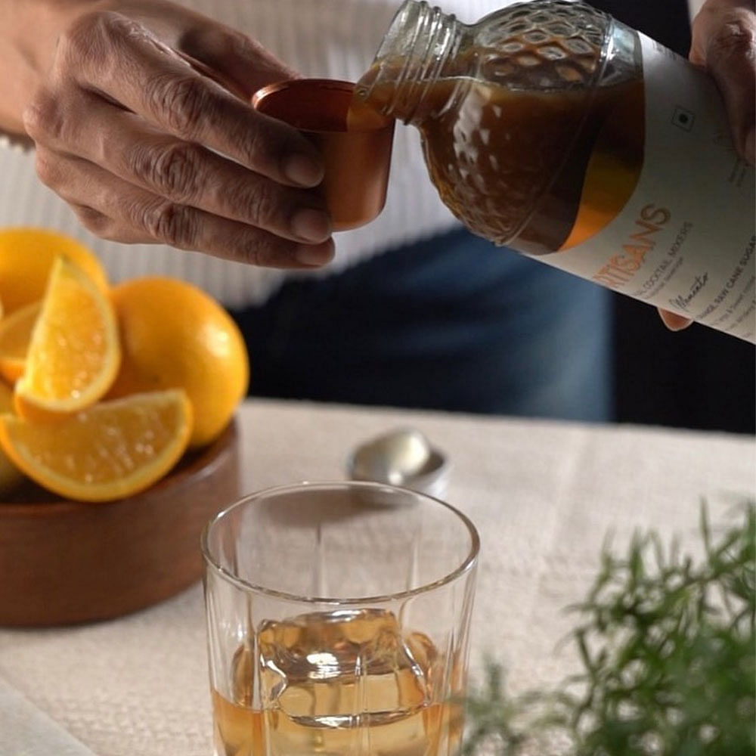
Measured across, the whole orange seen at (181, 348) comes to 7.2 cm.
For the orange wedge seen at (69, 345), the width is 3.7 cm.
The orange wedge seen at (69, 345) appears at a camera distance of 81.7 cm.
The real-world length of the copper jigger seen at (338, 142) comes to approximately 5.4 cm.
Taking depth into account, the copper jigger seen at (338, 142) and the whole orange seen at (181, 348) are 19.8 cm apart.
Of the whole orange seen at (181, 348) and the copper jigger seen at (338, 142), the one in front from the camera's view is the copper jigger.
